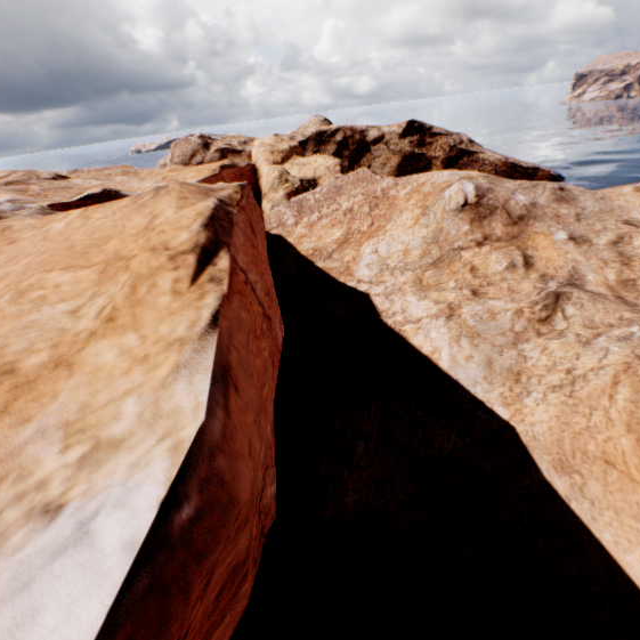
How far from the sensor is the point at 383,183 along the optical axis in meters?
24.2

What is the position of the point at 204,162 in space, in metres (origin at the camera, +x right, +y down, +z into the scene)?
(-15.70, -21.61, 50.00)

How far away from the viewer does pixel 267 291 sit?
759 cm

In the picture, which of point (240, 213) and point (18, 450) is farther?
point (240, 213)

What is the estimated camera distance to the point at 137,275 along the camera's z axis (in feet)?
17.8

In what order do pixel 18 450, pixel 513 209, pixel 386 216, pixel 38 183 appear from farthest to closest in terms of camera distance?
pixel 38 183 → pixel 386 216 → pixel 513 209 → pixel 18 450

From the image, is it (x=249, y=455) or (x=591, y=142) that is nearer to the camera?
(x=249, y=455)

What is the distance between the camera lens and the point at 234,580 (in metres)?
4.15

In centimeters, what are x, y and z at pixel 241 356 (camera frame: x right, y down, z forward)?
(-96, 44, 456)

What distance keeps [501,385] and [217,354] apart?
447 inches

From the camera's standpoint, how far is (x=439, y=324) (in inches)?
594

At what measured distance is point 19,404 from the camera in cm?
406

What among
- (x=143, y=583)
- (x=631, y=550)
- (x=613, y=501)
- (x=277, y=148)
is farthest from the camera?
(x=277, y=148)

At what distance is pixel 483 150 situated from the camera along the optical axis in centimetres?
4626

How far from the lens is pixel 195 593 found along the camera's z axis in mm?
2838

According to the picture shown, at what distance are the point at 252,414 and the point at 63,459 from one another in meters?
1.79

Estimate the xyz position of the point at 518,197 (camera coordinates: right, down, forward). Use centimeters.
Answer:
(1042, -643, 1855)

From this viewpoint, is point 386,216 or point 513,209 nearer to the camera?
point 513,209

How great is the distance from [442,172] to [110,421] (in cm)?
2386

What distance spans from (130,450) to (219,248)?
11.8 feet

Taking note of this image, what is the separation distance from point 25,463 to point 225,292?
105 inches

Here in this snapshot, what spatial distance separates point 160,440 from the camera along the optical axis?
10.8 ft

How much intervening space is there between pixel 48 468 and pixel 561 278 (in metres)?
17.6
